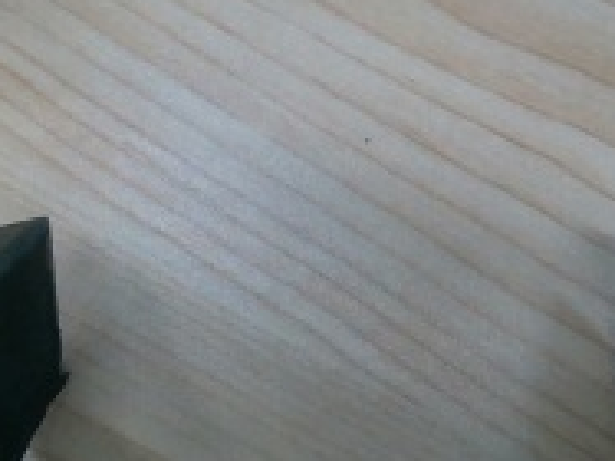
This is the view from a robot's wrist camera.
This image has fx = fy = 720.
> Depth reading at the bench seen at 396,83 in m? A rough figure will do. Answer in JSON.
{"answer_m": 0.13}
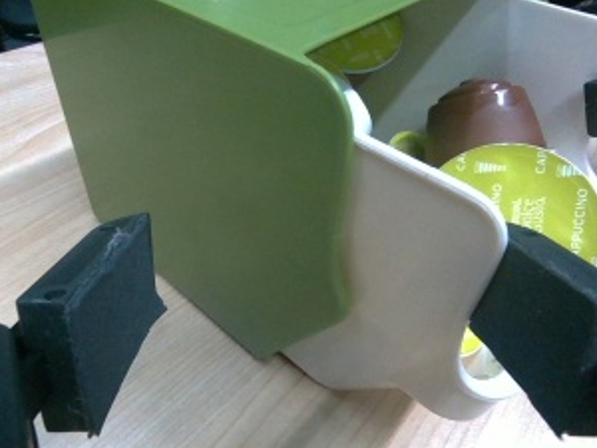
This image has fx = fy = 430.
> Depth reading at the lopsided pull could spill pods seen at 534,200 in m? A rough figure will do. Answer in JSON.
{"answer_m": 0.16}
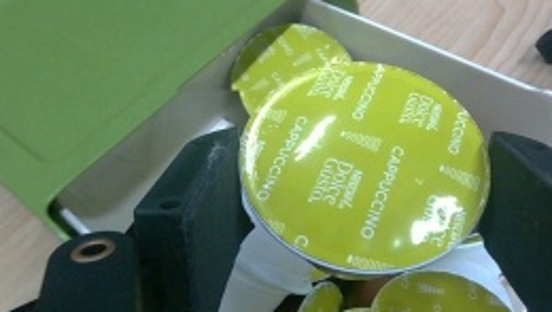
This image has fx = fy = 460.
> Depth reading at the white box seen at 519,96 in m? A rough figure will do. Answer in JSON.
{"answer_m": 0.16}
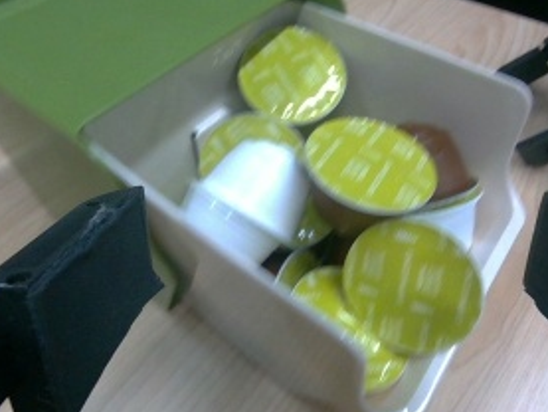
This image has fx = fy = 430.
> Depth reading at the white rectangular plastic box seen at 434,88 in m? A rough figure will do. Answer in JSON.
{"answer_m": 0.19}
